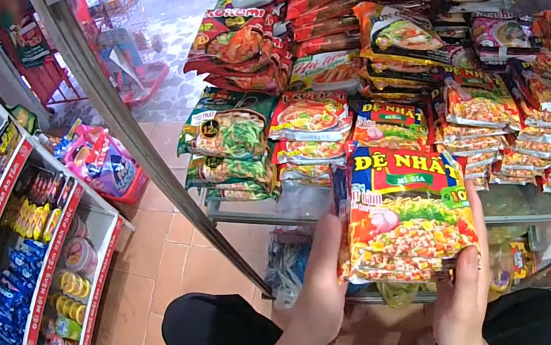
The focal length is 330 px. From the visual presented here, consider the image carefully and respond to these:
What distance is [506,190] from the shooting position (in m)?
0.873

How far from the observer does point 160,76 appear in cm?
208.2

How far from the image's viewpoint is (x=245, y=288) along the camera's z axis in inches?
46.56

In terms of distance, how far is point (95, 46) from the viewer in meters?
1.628

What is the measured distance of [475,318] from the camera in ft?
0.785

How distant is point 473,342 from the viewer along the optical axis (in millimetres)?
245

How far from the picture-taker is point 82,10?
65.24 inches

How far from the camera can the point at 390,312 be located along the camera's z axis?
0.965 metres

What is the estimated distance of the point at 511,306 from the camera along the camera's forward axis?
1.701ft
